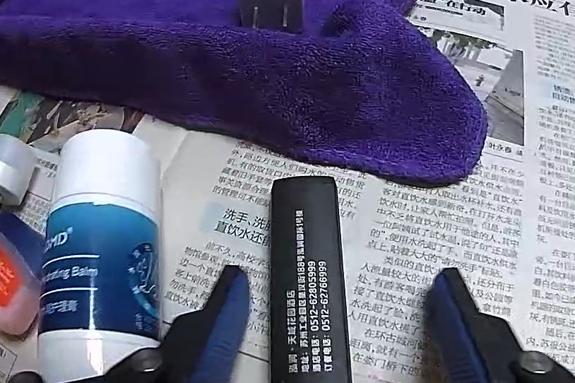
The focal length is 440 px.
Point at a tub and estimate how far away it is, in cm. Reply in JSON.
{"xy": [100, 251], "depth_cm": 9.7}
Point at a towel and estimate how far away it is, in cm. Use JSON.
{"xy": [190, 39], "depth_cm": 13.7}
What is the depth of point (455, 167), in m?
0.148
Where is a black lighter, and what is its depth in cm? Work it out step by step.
Pixel: (311, 308)
Opposite edges: (269, 313), (346, 309)
Size in the image = sqrt((346 - 269)^2 + (313 - 309)^2) = 77 px
Physical size ≈ 2.1 cm
Distance = focal length * physical size / size in the image = 440 * 2.1 / 77 = 12.0 cm
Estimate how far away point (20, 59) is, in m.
0.158
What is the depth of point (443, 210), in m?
0.142
